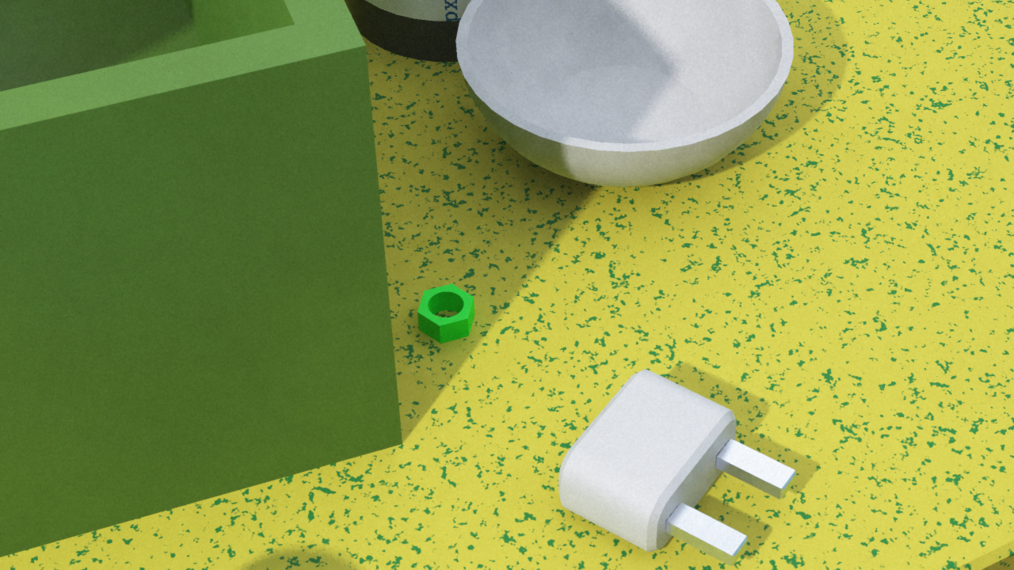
Query: Find the distance between the bowl at pixel (624, 81) and the camera.
Result: 21.0 in
Query: Which is the more faraway one, the spot at pixel (444, 47) or the spot at pixel (843, 335)?
Result: the spot at pixel (444, 47)
Query: the camera and the charger at pixel (662, 468) less than 21 in apart?
Result: yes
Query: How far away does the nut at pixel (443, 302) sit from the point where this was shot?
Result: 18.7 in
